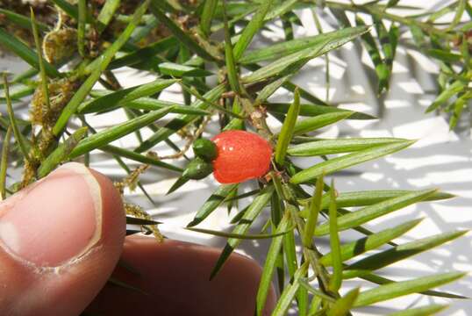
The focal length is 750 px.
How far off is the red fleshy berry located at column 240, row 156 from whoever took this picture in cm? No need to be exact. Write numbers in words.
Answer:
twelve centimetres
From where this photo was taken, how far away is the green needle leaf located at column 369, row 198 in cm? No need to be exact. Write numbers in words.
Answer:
twelve centimetres
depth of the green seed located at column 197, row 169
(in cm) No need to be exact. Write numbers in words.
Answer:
eleven centimetres
